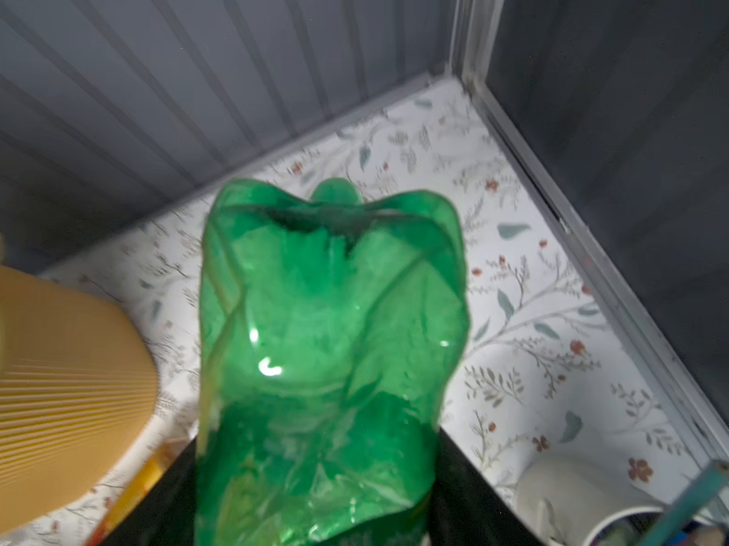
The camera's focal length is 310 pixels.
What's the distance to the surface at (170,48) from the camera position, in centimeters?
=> 28.7 cm
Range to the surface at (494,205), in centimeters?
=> 35.9 cm
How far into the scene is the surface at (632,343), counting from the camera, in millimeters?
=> 309 mm
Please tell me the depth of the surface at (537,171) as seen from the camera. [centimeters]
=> 40.9 cm
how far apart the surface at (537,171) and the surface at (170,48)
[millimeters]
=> 439 mm
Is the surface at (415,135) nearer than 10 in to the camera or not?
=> no
